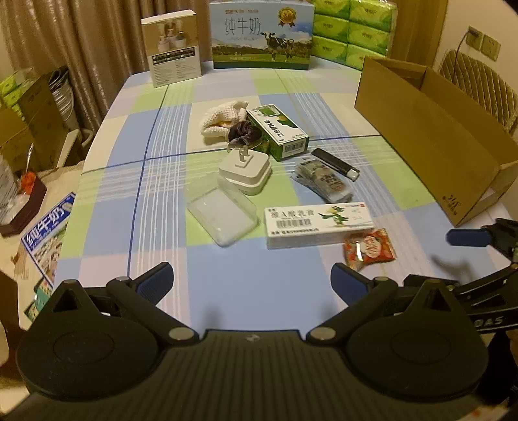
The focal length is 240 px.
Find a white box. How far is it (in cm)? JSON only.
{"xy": [313, 224], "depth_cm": 25.6}
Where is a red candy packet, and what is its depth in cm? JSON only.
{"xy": [373, 247], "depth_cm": 24.6}
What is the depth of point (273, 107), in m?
0.401
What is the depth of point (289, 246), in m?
0.265
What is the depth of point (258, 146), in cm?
34.7
